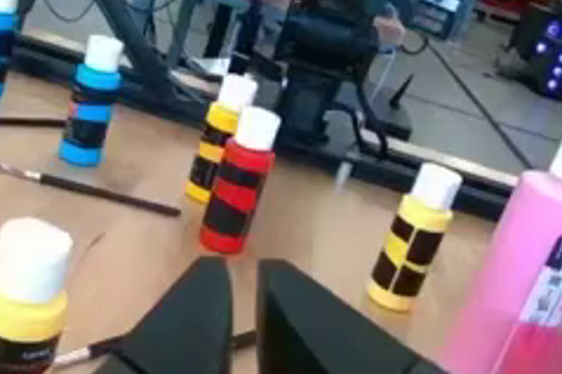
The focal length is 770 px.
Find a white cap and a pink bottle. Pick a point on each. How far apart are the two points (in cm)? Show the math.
White cap: pixel (31, 257), depth ≈ 27.6 cm
Pink bottle: pixel (560, 212), depth ≈ 37.9 cm
Offset in the image plane ≈ 24.4 cm
Depth offset = 37.9 − 27.6 = 10.3 cm
Straight-line distance = √(offset in the image plane² + depth offset²) = √(24.4² + 10.3²) = 26.5 cm
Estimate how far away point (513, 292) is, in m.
0.396
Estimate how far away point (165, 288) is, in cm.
46.8
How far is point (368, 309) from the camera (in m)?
0.511
